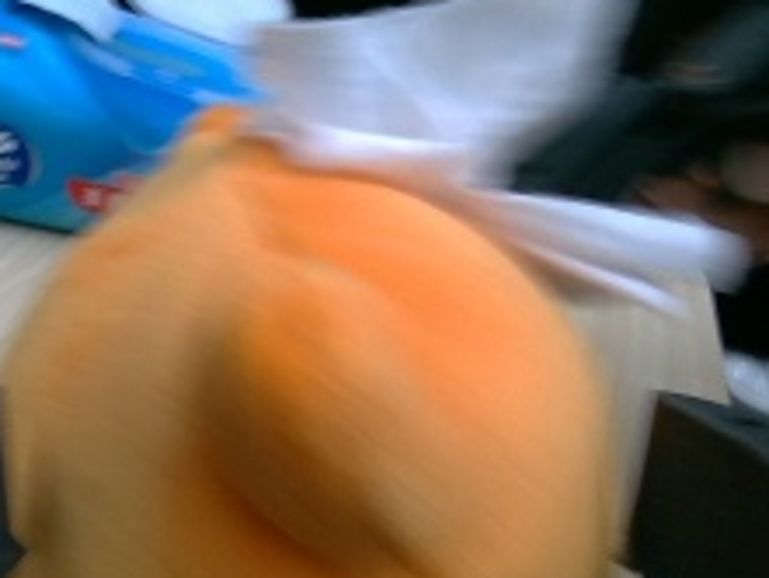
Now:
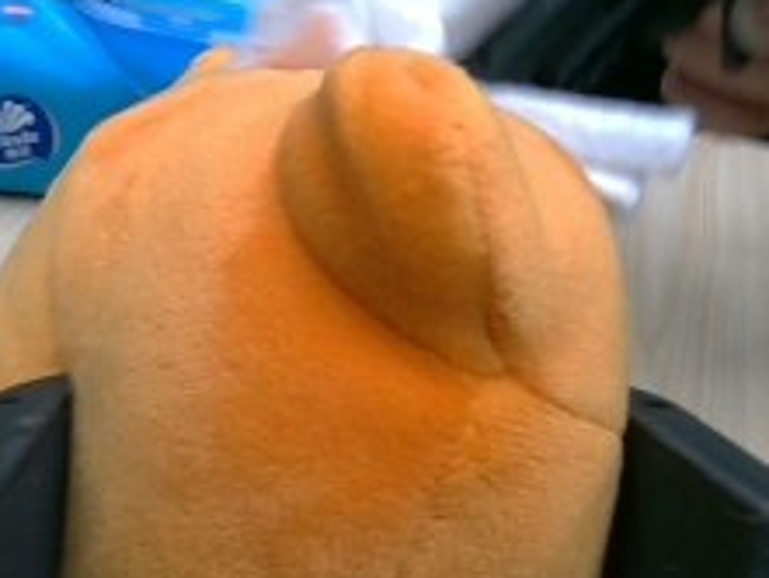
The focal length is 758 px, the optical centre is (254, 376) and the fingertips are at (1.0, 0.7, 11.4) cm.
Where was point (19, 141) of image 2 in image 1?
out of view
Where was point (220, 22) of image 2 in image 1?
[207, 79]
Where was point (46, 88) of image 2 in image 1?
[32, 121]
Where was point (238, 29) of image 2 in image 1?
[226, 90]
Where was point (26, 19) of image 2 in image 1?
[17, 50]
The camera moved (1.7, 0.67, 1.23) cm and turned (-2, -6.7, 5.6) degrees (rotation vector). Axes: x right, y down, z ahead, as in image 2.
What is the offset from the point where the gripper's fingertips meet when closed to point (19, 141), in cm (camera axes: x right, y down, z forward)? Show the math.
Same point in image 1: out of view, so can't triangulate
Depth: about 29.7 cm
Right of the camera = (x - centre x) * depth / focal length = (19 - 254) * 29.7 / 758 = -9.2 cm
Down from the camera = (y - centre y) * depth / focal length = (141 - 376) * 29.7 / 758 = -9.2 cm
Offset = (right, down, depth) - fingertips = (-9.2, -9.2, 29.7) - (1.0, 0.7, 11.4) = (-10.2, -9.9, 18.3) cm
Between the fingers? no
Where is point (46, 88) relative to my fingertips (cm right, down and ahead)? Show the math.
Same point in image 1: (32, 121)
Lens distortion: small
With the camera's turn undone = (32, 121) rotated by (2, 6.7, -5.6) degrees = (99, 117)
Parallax in x = 99 - 46 = 53 px
Pixels from centre = 99 - 254 = -155 px
Depth = (focal length * move right - pixels from centre * move ahead) / parallax = (758 * 1.7 - (-155) * 1.23) / 53 = (1288.6 - (-190.65)) / 53 = 1479.25 / 53 = 27.9 cm
Right of the camera = (x - centre x) * depth / focal length = (46 - 254) * 27.9 / 758 = -7.7 cm
Down from the camera = (y - centre y) * depth / focal length = (88 - 376) * 27.9 / 758 = -10.6 cm
Offset = (right, down, depth) - fingertips = (-7.7, -10.6, 27.9) - (1.0, 0.7, 11.4) = (-8.7, -11.3, 16.5) cm
Between the fingers? no
